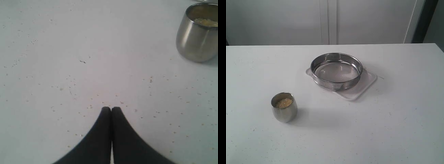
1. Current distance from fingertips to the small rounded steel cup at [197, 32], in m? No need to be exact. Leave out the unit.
0.20
